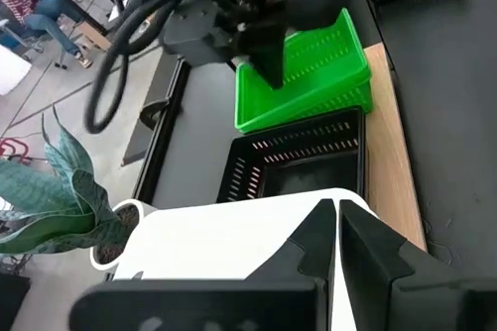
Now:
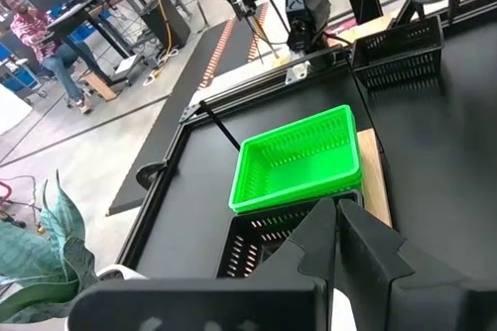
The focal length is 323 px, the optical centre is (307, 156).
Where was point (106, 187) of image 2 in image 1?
[117, 139]
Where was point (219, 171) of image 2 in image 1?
[223, 105]
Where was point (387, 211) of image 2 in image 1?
[400, 127]
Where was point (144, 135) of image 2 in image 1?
[146, 85]
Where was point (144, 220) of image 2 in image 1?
[153, 158]
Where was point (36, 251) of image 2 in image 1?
[48, 188]
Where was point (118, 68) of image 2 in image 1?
[110, 16]
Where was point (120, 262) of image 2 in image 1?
[135, 197]
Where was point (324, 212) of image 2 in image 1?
on the gripper
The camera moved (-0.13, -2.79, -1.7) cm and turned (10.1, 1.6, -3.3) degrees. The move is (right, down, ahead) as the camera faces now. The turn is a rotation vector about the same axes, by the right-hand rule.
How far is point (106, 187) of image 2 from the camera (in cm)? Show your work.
Match in image 1: (117, 139)
Lens distortion: small
Without the rotation = (117, 139) rotated by (-10.1, -1.6, 3.3) degrees = (104, 185)
Disparity in x = 104 - 106 = -2 px, too small to triangulate
Estimated depth ~ 243.7 cm
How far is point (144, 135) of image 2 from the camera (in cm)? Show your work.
Match in image 1: (146, 85)
Lens distortion: small
Without the rotation = (146, 85) rotated by (-10.1, -1.6, 3.3) degrees = (142, 133)
Disparity in x = 142 - 144 = -2 px, too small to triangulate
Estimated depth ~ 277.6 cm
